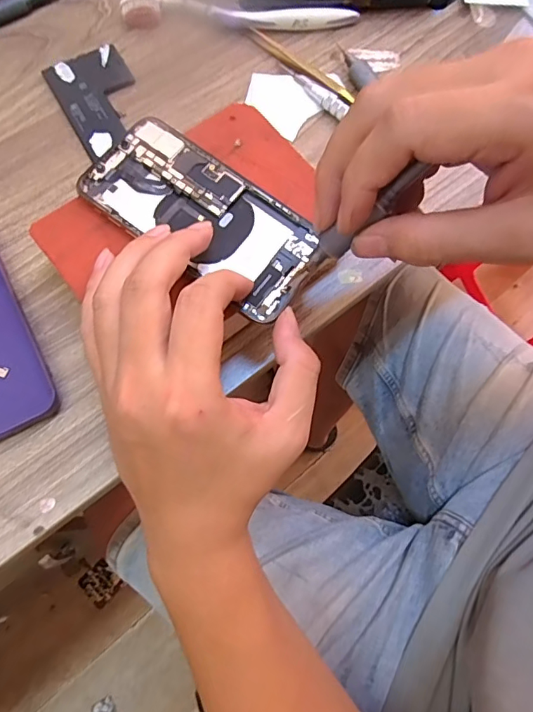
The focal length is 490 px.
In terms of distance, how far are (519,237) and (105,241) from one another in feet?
0.692

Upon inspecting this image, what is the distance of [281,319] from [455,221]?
0.318ft

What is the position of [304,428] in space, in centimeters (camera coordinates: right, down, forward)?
(1.9, 3.6, 24.2)

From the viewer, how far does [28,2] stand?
1.198ft

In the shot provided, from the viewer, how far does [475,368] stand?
0.485 metres

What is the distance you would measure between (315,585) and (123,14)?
479 mm

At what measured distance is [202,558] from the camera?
0.798ft

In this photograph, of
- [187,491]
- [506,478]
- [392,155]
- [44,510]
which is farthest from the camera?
[506,478]

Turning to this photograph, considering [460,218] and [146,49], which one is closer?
[460,218]

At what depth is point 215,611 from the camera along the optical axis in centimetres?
24.8

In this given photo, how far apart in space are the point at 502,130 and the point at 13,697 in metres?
1.092

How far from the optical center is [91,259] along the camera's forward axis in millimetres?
274

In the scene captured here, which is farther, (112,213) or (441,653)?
(441,653)

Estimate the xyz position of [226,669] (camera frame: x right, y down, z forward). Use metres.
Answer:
(-0.021, 0.164, 0.254)

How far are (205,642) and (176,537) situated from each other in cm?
6.1

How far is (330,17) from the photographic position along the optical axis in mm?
382

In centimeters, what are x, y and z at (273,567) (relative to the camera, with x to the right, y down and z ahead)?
(0.6, 18.3, 42.0)

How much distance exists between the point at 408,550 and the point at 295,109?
37.5 cm

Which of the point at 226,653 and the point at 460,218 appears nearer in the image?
the point at 460,218

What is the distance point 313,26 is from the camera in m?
0.381

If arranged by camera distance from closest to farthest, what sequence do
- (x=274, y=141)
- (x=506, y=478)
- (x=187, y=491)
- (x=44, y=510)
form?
(x=187, y=491) → (x=44, y=510) → (x=274, y=141) → (x=506, y=478)

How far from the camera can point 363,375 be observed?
563mm

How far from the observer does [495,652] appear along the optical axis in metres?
0.293
